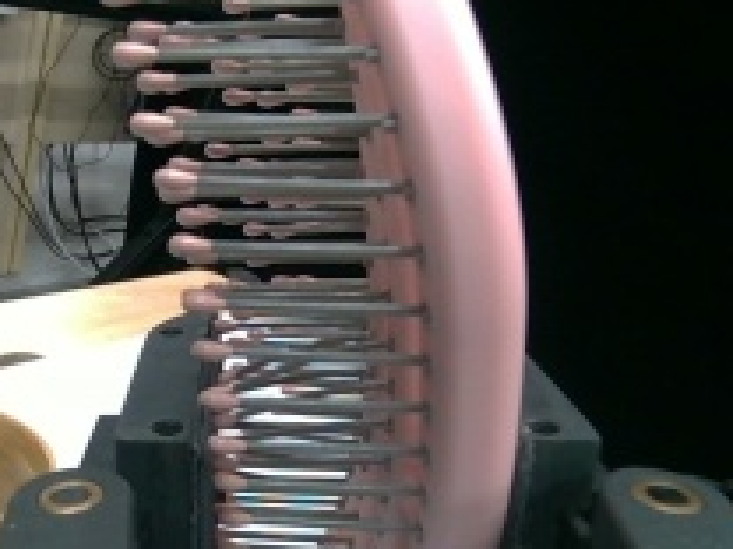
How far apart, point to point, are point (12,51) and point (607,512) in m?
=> About 1.62 m
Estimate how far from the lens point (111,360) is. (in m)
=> About 0.49 m
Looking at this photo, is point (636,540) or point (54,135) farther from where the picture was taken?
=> Point (54,135)
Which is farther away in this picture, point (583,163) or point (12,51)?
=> Point (12,51)
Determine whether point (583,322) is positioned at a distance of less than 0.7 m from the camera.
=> No
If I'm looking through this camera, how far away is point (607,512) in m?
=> About 0.08 m
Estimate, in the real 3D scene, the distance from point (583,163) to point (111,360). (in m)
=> About 0.90 m
